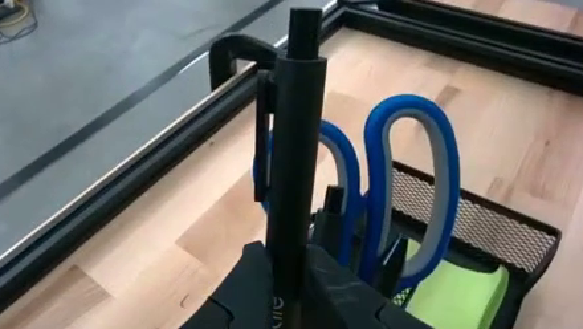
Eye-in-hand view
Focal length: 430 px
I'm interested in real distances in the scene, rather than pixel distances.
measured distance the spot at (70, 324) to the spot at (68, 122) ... 158.3 cm
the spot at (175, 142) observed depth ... 35.7 cm
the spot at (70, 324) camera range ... 25.5 cm
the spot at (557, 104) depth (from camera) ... 42.2 cm
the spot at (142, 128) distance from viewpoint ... 161.5 cm
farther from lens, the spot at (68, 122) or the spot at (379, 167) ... the spot at (68, 122)
